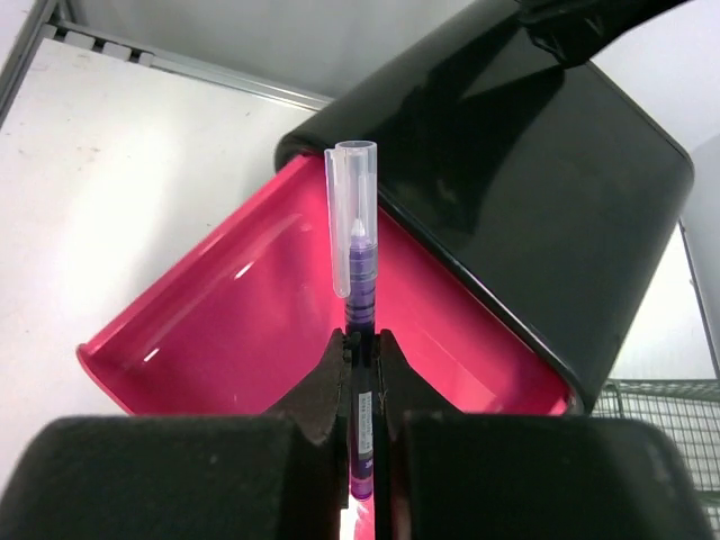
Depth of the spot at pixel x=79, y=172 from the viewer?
~324 millimeters
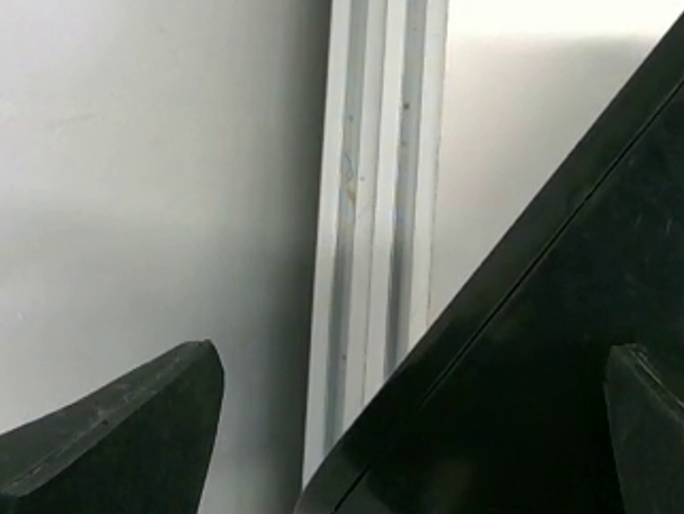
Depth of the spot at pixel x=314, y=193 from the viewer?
~496 millimeters
